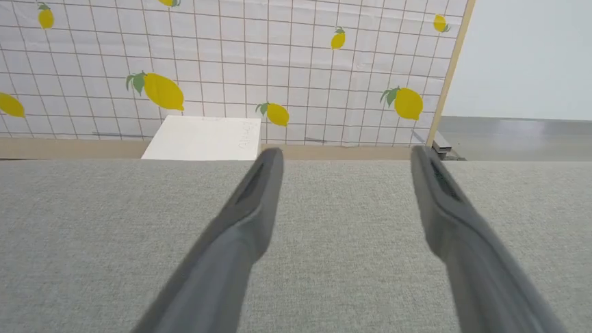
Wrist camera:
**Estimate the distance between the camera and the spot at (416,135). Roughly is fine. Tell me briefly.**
The depth is 90 centimeters.

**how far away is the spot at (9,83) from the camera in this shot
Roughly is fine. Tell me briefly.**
I'd say 78 centimeters.

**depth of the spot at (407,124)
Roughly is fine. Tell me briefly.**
It's roughly 88 centimeters from the lens.

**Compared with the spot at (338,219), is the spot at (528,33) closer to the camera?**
Nope

